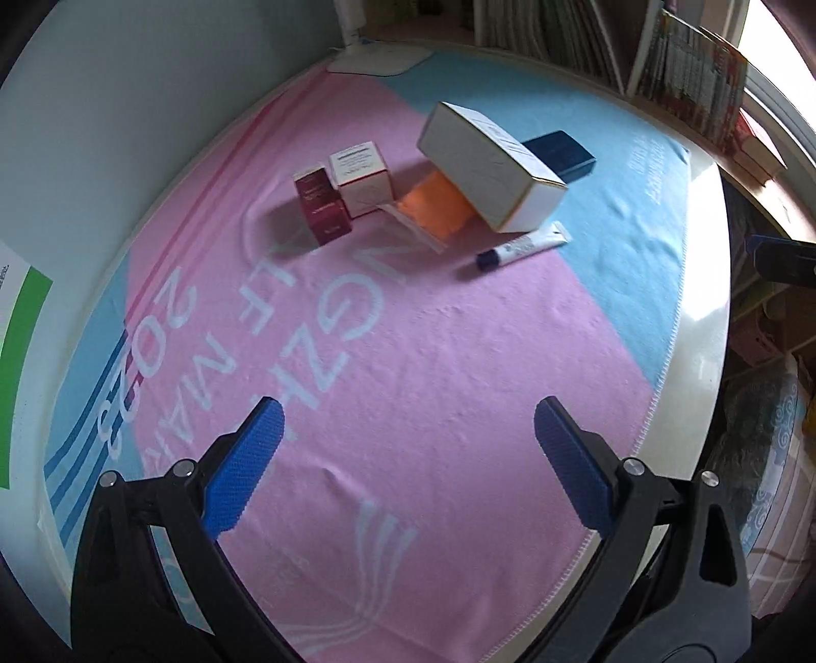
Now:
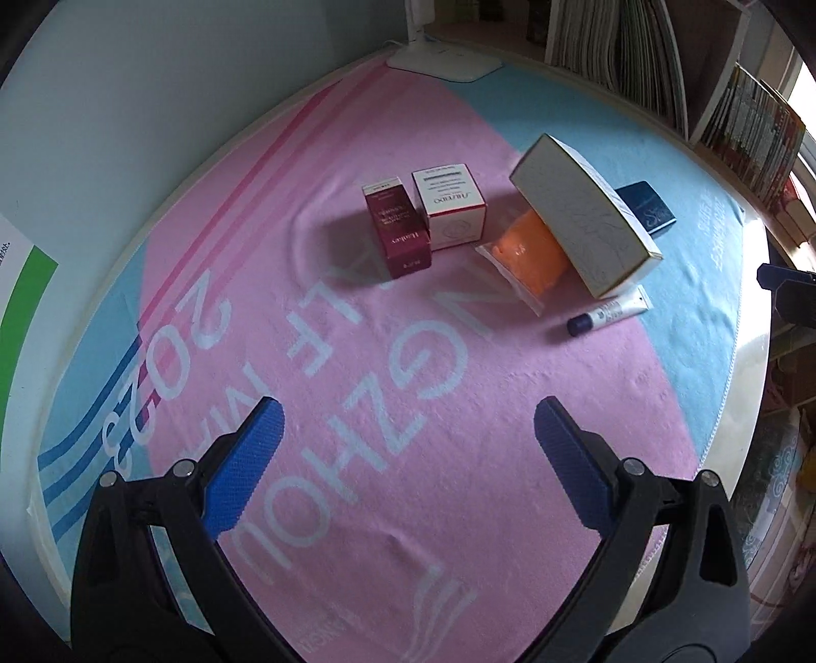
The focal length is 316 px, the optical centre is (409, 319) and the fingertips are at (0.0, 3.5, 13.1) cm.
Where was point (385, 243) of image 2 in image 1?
[308, 216]
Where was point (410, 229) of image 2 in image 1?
[327, 201]
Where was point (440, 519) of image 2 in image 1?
[368, 451]
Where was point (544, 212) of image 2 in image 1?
[446, 169]
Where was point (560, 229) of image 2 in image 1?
[460, 179]
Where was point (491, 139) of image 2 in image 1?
[413, 120]
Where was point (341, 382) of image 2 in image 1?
[280, 335]
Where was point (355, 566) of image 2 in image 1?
[300, 506]
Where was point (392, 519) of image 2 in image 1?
[326, 453]
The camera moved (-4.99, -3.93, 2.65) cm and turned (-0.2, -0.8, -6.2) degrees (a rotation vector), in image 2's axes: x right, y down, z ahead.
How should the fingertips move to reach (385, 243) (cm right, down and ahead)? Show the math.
Match in image 1: (308, 216)
Lens distortion: too large to triangulate
Depth ≈ 19.7 cm
Right of the camera = (x - centre x) * depth / focal length = (385 - 409) * 19.7 / 316 = -1.5 cm
Down from the camera = (y - centre y) * depth / focal length = (243 - 319) * 19.7 / 316 = -4.7 cm
From the fingertips = (right, down, depth) - fingertips = (-1.5, -4.7, 19.7) - (0.0, 3.5, 13.1) = (-1.5, -8.2, 6.6) cm
If I closed now, would that point be between the fingertips? no
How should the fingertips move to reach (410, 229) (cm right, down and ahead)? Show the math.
Match in image 1: (327, 201)
Lens distortion: too large to triangulate
Depth ≈ 19.8 cm
Right of the camera ≈ 0.1 cm
Down from the camera ≈ -5.8 cm
From the fingertips = (right, down, depth) - fingertips = (0.1, -5.8, 19.8) - (0.0, 3.5, 13.1) = (0.1, -9.3, 6.7) cm
If I closed now, would that point be between the fingertips? no
